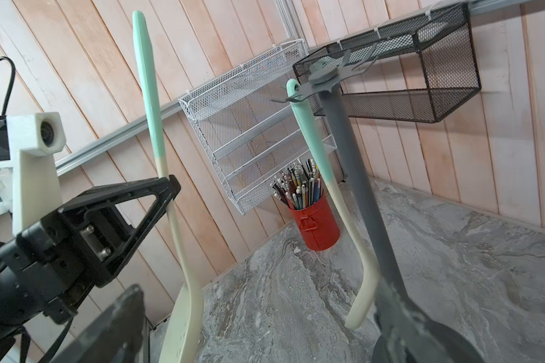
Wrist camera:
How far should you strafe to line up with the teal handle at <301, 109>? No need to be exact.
Around 3 cm to the right.
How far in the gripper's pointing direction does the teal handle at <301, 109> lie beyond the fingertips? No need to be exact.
18 cm ahead.
